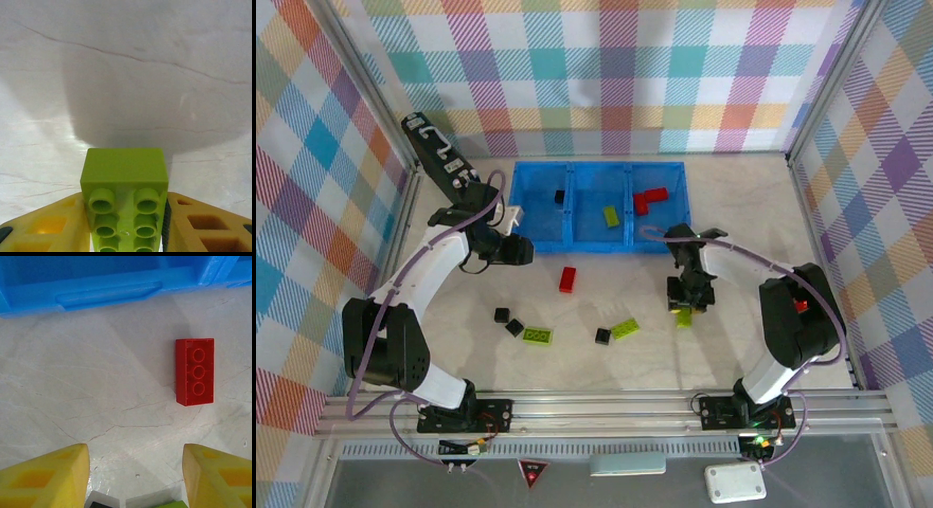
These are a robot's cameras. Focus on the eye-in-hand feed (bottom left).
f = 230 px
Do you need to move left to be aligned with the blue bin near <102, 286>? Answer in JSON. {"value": true}
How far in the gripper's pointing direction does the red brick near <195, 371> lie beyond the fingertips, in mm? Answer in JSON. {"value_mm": 127}
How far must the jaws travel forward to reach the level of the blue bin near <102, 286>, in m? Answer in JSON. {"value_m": 0.092}
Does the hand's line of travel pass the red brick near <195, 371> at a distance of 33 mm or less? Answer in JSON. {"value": false}
